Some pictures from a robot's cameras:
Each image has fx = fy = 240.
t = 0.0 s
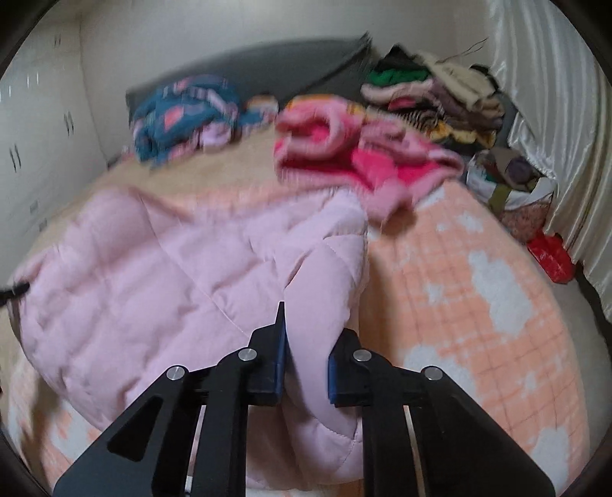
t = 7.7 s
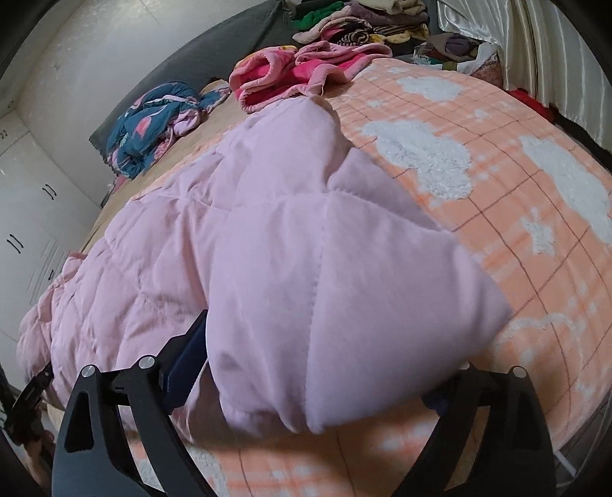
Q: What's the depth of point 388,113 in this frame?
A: 11.5 inches
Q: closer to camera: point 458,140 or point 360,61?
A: Point 458,140
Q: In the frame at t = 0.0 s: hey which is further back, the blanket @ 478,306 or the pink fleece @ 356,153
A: The pink fleece
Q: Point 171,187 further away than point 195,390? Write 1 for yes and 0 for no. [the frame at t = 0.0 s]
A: 1
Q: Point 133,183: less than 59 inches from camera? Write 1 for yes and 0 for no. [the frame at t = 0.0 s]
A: 1
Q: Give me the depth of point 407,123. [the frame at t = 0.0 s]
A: 43.9 inches
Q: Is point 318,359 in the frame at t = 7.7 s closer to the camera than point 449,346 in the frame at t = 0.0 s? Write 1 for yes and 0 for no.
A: 1
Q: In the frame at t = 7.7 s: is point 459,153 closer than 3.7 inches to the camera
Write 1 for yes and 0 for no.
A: 0
